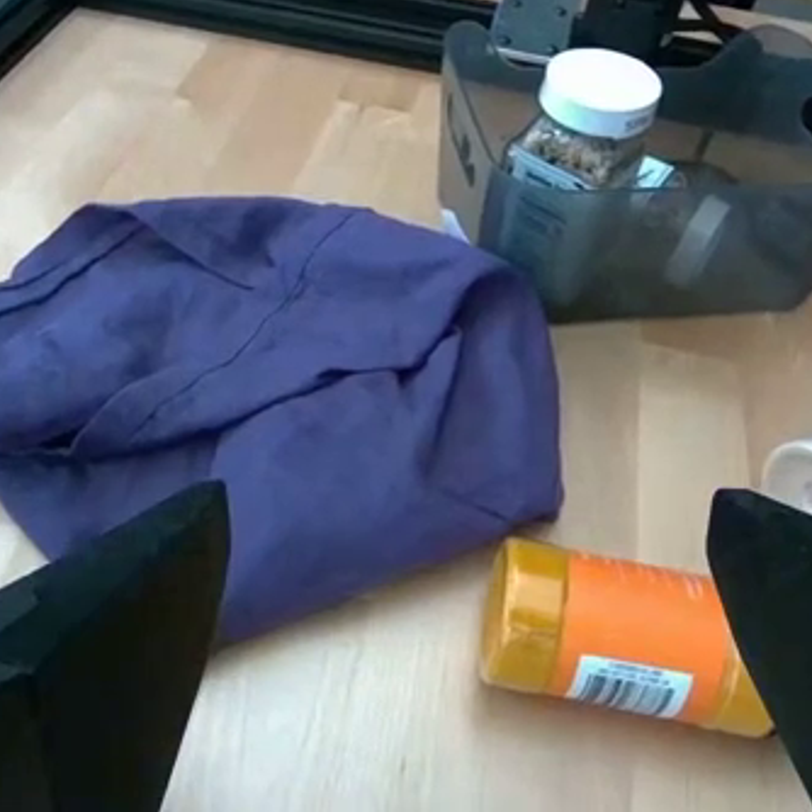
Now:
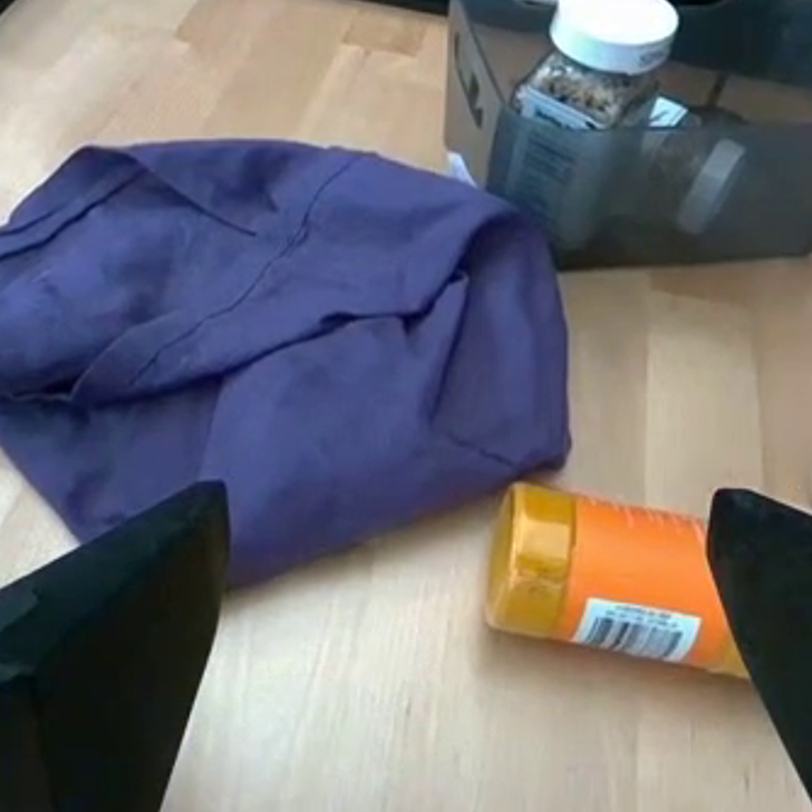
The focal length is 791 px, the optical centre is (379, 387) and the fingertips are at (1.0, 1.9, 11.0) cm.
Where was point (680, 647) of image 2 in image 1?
[673, 704]
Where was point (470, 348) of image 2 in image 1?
[464, 403]
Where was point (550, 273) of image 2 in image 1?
[542, 328]
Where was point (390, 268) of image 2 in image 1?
[385, 323]
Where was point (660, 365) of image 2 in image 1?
[651, 419]
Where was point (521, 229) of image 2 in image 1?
[513, 285]
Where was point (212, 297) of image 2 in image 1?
[211, 352]
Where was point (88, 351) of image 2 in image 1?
[88, 406]
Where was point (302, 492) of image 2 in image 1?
[298, 546]
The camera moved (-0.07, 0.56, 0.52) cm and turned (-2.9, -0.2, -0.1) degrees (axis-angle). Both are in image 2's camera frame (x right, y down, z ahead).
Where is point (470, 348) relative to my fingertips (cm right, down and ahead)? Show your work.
Match in image 1: (464, 403)
Lens distortion: small
Corrected for the turn = (464, 403) rotated by (2.9, 0.2, 0.1) degrees = (467, 363)
Parallax in y = 363 − 348 = 15 px
Pixels from centre = 363 − 387 = -24 px
Depth = (focal length × move down − pixels from centre × move ahead) ÷ parallax = (791 × 0.56 − (-24) × 0.52) ÷ 15 = (442.96 − (-12.48)) ÷ 15 = 455.44 ÷ 15 = 30.4 cm
Right of the camera = (x − centre x) × depth ÷ focal length = (470 − 379) × 30.4 ÷ 791 = 3.5 cm
Down from the camera = (y − centre y) × depth ÷ focal length = (348 − 387) × 30.4 ÷ 791 = -1.5 cm
From the fingertips = (right, down, depth) − fingertips = (3.5, -1.5, 30.4) − (1.0, 1.9, 11.0) = (2.5, -3.4, 19.4) cm
Is that point where the fingertips would close? no
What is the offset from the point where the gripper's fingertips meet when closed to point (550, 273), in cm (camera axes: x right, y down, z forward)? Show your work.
Match in image 1: (542, 328)
Lens distortion: small
Corrected for the turn = (542, 328) rotated by (2.9, 0.2, 0.1) degrees = (546, 288)
Parallax in y = 288 − 273 = 15 px
Pixels from centre = 288 − 387 = -99 px
Depth = (focal length × move down − pixels from centre × move ahead) ÷ parallax = (791 × 0.56 − (-99) × 0.52) ÷ 15 = (442.96 − (-51.48)) ÷ 15 = 494.44 ÷ 15 = 33.0 cm
Right of the camera = (x − centre x) × depth ÷ focal length = (550 − 379) × 33.0 ÷ 791 = 7.1 cm
Down from the camera = (y − centre y) × depth ÷ focal length = (273 − 387) × 33.0 ÷ 791 = -4.8 cm
From the fingertips = (right, down, depth) − fingertips = (7.1, -4.8, 33.0) − (1.0, 1.9, 11.0) = (6.1, -6.7, 22.0) cm
Is that point where the fingertips would close? no
